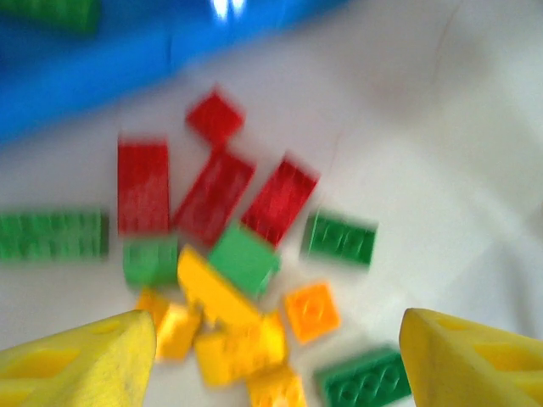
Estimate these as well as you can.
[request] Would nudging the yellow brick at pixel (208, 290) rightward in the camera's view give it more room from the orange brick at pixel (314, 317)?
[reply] No.
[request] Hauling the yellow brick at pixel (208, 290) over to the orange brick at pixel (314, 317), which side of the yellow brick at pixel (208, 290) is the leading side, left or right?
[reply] Right.
